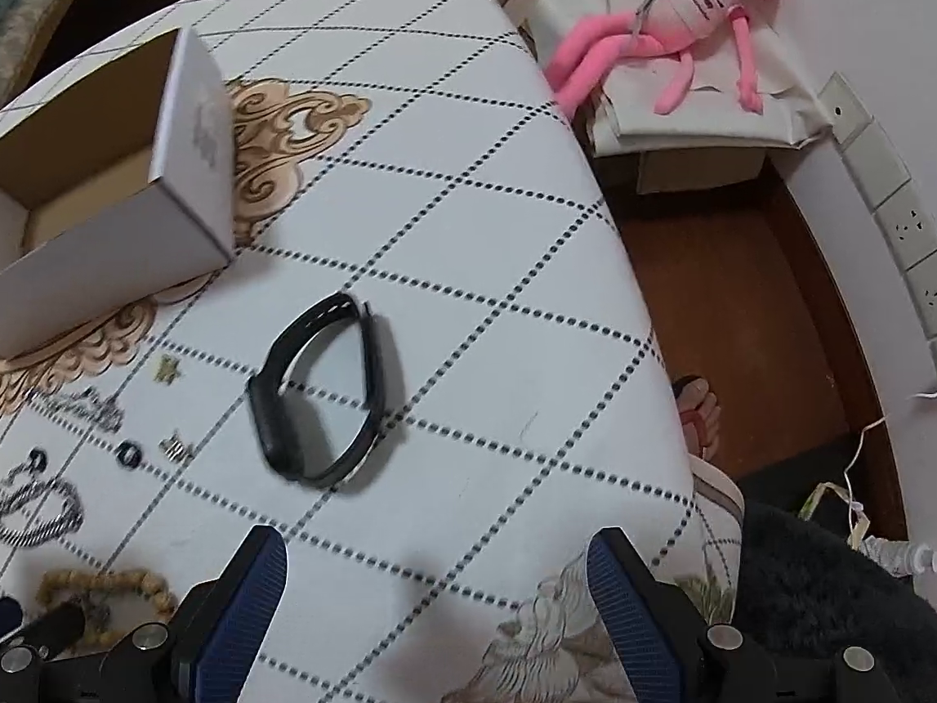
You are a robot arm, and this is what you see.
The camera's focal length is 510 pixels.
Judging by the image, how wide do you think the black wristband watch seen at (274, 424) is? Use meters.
0.052

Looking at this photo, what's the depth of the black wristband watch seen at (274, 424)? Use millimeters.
171

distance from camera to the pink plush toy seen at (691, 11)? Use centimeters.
45.7

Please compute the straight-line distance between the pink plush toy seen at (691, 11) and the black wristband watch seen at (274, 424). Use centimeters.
72.7

